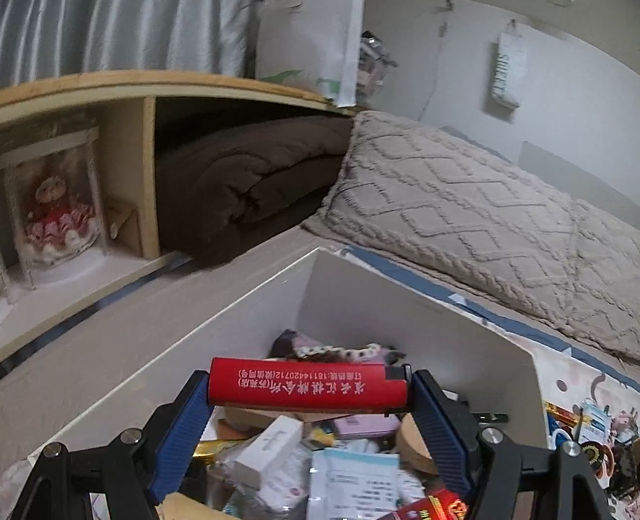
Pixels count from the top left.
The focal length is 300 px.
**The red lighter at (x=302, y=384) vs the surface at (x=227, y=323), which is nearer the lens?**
The red lighter at (x=302, y=384).

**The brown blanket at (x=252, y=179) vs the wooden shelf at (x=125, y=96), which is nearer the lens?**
The wooden shelf.

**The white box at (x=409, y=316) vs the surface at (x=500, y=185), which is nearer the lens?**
The white box at (x=409, y=316).

